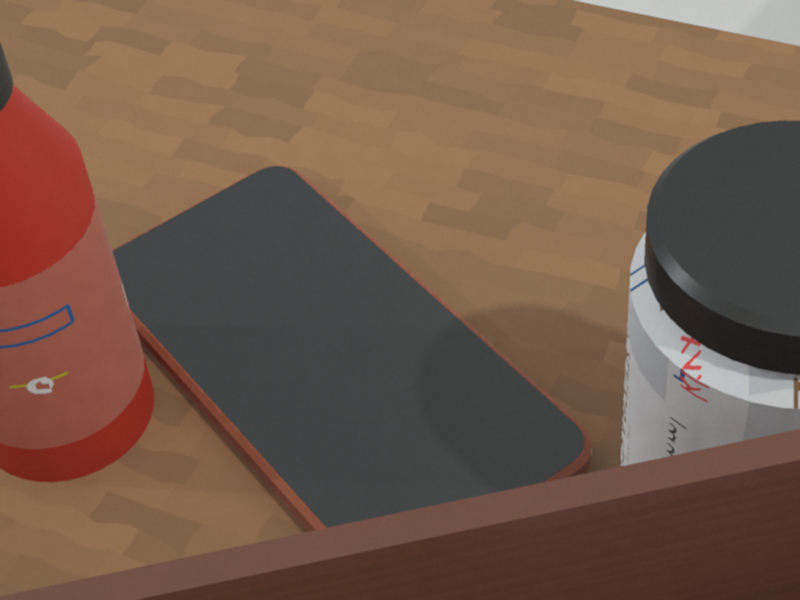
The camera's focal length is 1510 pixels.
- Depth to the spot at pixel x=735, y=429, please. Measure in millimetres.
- about 301 mm
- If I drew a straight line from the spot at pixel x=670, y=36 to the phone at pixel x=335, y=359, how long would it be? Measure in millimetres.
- about 182 mm
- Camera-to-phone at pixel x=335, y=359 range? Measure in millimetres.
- about 419 mm
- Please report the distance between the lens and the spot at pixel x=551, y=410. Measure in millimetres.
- about 401 mm
